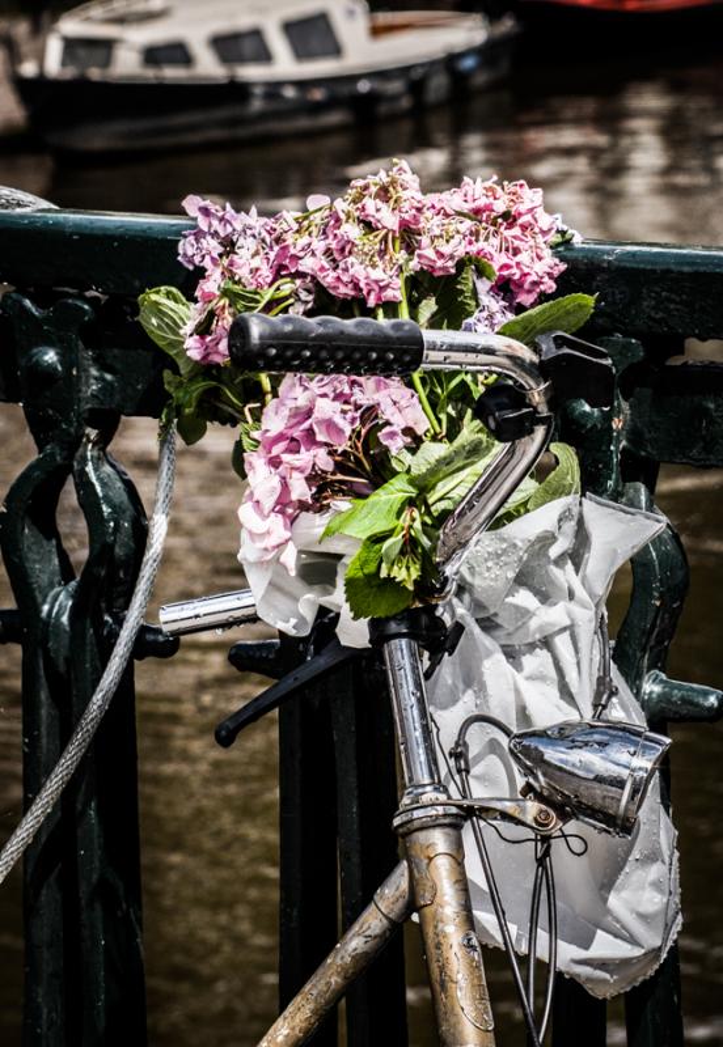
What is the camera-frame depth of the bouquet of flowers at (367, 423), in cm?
275.2
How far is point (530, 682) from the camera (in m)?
2.731
